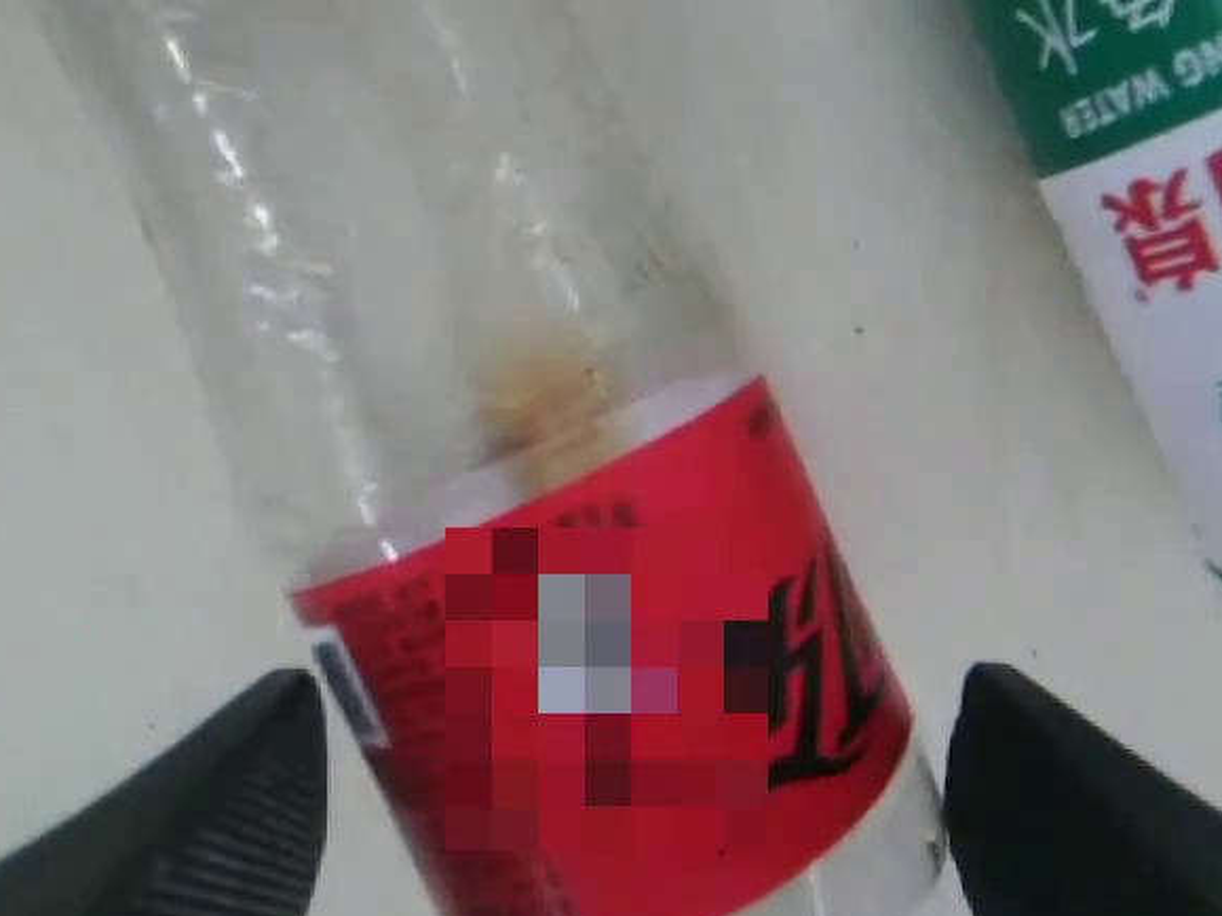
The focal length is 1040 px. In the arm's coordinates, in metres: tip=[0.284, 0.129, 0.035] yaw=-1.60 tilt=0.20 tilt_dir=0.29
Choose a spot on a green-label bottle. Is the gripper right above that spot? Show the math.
Green-label bottle: at (1197, 317)
Spot straight below the gripper: (639, 739)
Error right in the image ≈ 0.057 m
Error up in the image ≈ 0.050 m
Image right, in the arm's axes = (cos(yaw), sin(yaw)) = (cos(-1.60), sin(-1.60)) = (-0.029, -1.000)
Image up, in the arm's axes = (-sin(yaw), cos(yaw)) = (1.000, -0.029)
Move = error right × image right + error up × image up = 0.057 × (-0.029, -1.000) + 0.050 × (1.000, -0.029) = (0.048, -0.058) m
Target = tip + move = (0.284, 0.129) + (0.048, -0.058) = (0.332, 0.071) m
Length of the move = √(0.048² + (-0.058)²) = 0.075 m
Lined up (within 0.02 m)? 0.075 ≥ 0.02, so no
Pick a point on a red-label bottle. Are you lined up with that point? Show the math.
Red-label bottle: at (608, 737)
Spot straight below the gripper: (639, 739)
Error right in the image ≈ -0.001 m
Error up in the image ≈ 0.009 m
Image right, in the arm's axes = (cos(yaw), sin(yaw)) = (cos(-1.60), sin(-1.60)) = (-0.029, -1.000)
Image up, in the arm's axes = (-sin(yaw), cos(yaw)) = (1.000, -0.029)
Move = error right × image right + error up × image up = -0.001 × (-0.029, -1.000) + 0.009 × (1.000, -0.029) = (0.009, 0.001) m
Target = tip + move = (0.284, 0.129) + (0.009, 0.001) = (0.293, 0.130) m
Length of the move = √(0.009² + 0.001²) = 0.009 m
Lined up (within 0.02 m)? 0.009 < 0.02, so yes
